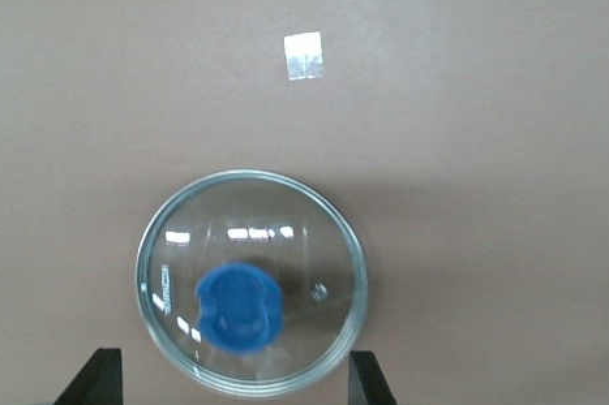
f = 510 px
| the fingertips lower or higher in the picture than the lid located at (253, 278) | lower |
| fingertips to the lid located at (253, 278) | 15.8 cm |
